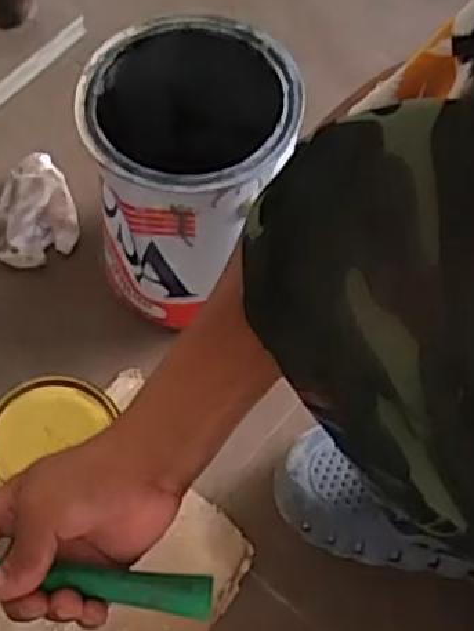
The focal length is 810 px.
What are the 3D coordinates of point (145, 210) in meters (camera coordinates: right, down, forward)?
(-0.069, -0.075, 0.609)

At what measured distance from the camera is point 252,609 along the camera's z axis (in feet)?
2.133

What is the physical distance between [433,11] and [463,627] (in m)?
0.688

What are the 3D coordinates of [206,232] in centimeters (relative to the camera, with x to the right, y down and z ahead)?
(-2.5, -6.1, 63.0)

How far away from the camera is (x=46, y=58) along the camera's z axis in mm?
928

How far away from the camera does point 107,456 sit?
1.366ft

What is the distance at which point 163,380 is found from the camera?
17.17 inches

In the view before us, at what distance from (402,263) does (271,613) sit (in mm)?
462

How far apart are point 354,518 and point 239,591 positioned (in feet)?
0.367

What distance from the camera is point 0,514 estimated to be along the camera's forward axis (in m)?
0.438

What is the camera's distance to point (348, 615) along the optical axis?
642 millimetres

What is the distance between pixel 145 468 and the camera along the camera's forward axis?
41.9 cm

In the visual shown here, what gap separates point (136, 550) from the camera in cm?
44.3

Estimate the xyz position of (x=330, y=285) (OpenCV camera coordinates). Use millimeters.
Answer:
(31, -9, 283)

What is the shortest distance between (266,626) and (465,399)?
0.420 metres

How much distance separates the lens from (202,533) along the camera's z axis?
0.657 m
